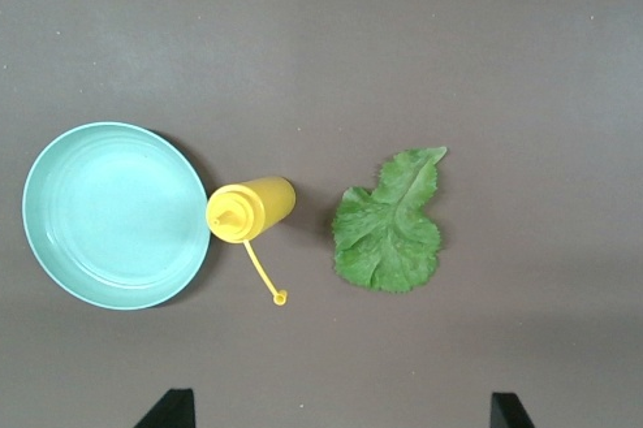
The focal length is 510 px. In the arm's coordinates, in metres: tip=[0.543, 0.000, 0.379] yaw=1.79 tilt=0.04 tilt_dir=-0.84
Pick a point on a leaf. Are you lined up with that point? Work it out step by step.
Leaf: pixel (387, 241)
Going straight down, the gripper lands at: (377, 230)
Offset right in the picture ≈ 0.010 m
Offset up in the picture ≈ -0.012 m
Picture right, in the arm's axes = (cos(yaw), sin(yaw)) = (cos(1.79), sin(1.79)) = (-0.217, 0.976)
Picture up, in the arm's axes = (-sin(yaw), cos(yaw)) = (-0.976, -0.217)
Move = offset right * picture right + offset up * picture up = 0.010 * (-0.217, 0.976) + (-0.012) * (-0.976, -0.217) = (0.010, 0.012) m
New position = tip + move = (0.543, 0.000) + (0.010, 0.012) = (0.553, 0.012) m
Length of the move = sqrt(0.010^2 + 0.012^2) = 0.016 m
Lined up (within 0.02 m)? 0.016 < 0.02, so yes
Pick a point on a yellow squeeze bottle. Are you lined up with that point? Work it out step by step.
Yellow squeeze bottle: pixel (245, 208)
Going straight down, the gripper lands at: (377, 230)
Offset right in the picture ≈ -0.098 m
Offset up in the picture ≈ 0.039 m
Picture right, in the arm's axes = (cos(yaw), sin(yaw)) = (cos(1.79), sin(1.79)) = (-0.217, 0.976)
Picture up, in the arm's axes = (-sin(yaw), cos(yaw)) = (-0.976, -0.217)
Move = offset right * picture right + offset up * picture up = -0.098 * (-0.217, 0.976) + 0.039 * (-0.976, -0.217) = (-0.017, -0.104) m
New position = tip + move = (0.543, 0.000) + (-0.017, -0.104) = (0.526, -0.104) m
Length of the move = sqrt((-0.017)^2 + (-0.104)^2) = 0.105 m
Lined up (within 0.02 m)? 0.105 >= 0.02, so no
